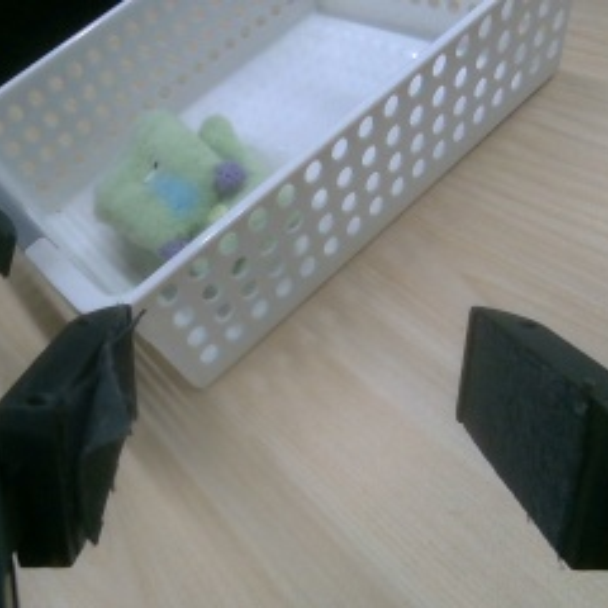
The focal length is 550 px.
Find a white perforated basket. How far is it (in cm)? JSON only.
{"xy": [264, 57], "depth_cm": 40.0}
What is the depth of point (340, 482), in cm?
21.4
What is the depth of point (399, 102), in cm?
22.0
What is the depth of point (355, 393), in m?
0.232
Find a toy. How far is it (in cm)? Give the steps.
Location: (186, 171)
Edges: (112, 226), (229, 124)
Size in the image = √((229 - 112)² + (226 - 124)²) = 155 px
True size ≈ 8.1 cm
Depth = focal length × true size / size in the image = 550 × 8.1 / 155 = 28.7 cm
